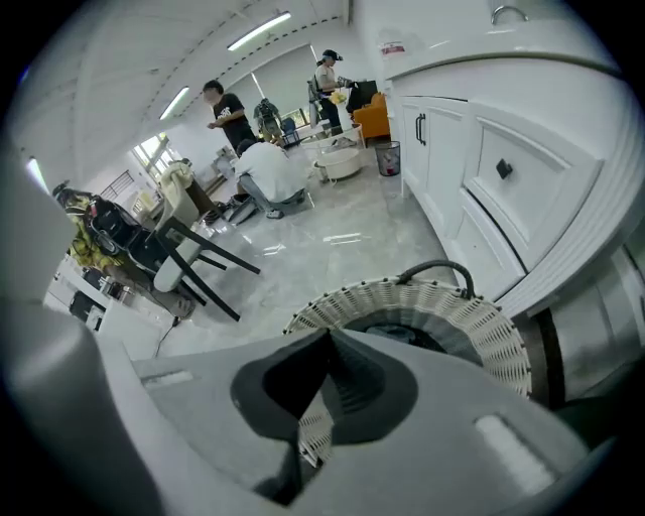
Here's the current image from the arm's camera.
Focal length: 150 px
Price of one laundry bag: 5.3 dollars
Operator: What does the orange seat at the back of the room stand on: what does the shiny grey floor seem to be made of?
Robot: It seems to be made of polished stone or tile.
Operator: What's the camera depth reading for the dark loop handle at 467,276? Answer in a sentence.
Robot: I'd say 186 mm.
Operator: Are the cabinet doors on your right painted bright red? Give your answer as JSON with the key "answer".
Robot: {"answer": "no"}
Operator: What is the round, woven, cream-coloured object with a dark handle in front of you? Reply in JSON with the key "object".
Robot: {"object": "basket"}
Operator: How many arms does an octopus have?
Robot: An octopus has eight arms.
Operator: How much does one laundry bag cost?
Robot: 5.3 dollars
